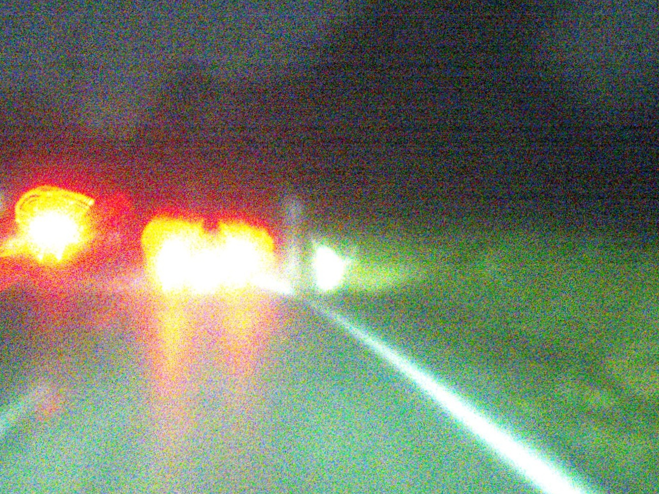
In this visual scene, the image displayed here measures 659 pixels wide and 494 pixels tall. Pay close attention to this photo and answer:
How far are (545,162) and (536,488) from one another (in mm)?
36818

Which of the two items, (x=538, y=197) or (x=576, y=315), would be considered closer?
(x=576, y=315)

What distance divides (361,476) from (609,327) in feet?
56.6

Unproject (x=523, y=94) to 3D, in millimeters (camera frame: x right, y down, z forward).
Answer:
(5135, -4017, 46530)

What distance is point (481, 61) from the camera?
46774 millimetres

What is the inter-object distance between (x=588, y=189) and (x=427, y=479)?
1177 inches

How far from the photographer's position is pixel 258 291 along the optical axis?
32.7 metres

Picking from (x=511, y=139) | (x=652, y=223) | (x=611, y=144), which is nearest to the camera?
(x=652, y=223)

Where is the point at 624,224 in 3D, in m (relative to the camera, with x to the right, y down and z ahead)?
(5.94, -0.46, 35.41)

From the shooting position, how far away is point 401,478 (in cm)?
1064

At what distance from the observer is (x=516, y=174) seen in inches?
1826

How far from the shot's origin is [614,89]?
36.2 metres

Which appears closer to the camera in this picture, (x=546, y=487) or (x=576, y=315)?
(x=546, y=487)

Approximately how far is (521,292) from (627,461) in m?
25.1

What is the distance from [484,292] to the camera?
39.3m

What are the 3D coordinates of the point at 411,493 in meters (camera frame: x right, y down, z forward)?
(0.48, 1.42, 10.16)

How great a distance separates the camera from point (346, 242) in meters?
43.8

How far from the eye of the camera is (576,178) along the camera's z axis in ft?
131

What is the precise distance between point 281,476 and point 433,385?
7.09 m

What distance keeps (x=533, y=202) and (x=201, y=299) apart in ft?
52.9

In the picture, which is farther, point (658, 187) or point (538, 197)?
point (538, 197)

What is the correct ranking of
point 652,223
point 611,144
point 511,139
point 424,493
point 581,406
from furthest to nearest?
point 511,139 > point 611,144 > point 652,223 > point 581,406 > point 424,493

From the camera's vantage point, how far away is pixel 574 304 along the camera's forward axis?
32066 millimetres
